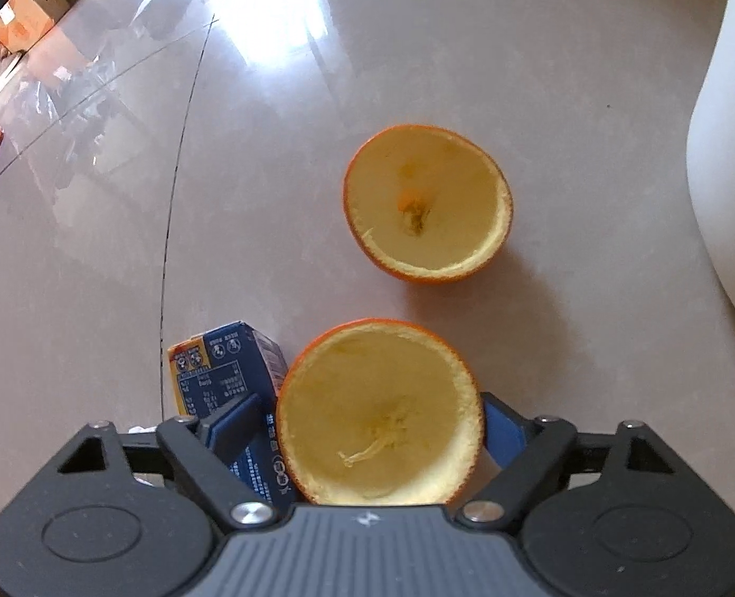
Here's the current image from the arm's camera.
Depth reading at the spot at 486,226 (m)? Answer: 0.157
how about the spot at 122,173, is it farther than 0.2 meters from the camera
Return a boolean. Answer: true
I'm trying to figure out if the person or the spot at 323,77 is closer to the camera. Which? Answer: not in view
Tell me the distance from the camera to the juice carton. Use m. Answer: 0.146
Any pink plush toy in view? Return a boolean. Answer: false
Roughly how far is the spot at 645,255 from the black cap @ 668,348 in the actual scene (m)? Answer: black cap not found
